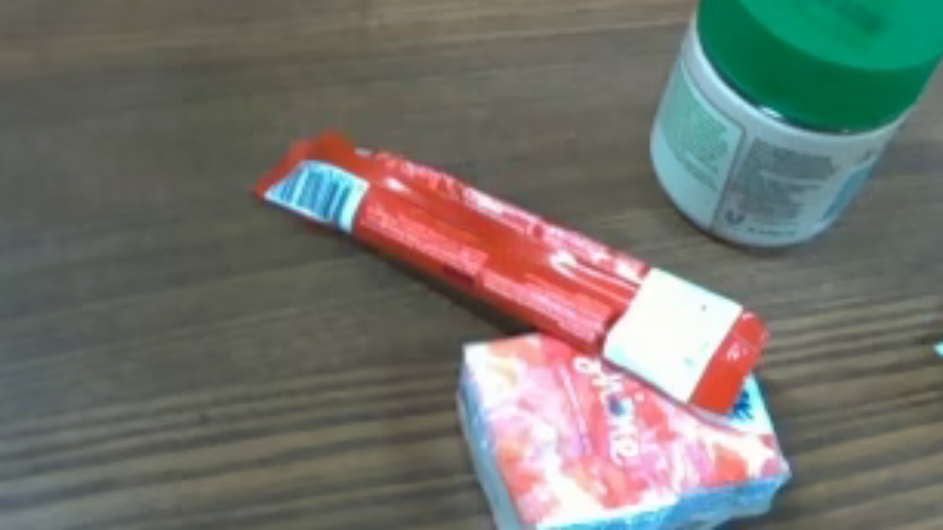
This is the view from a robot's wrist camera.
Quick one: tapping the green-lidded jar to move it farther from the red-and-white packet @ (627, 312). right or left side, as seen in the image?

left

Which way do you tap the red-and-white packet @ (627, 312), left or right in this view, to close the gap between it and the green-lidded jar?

right

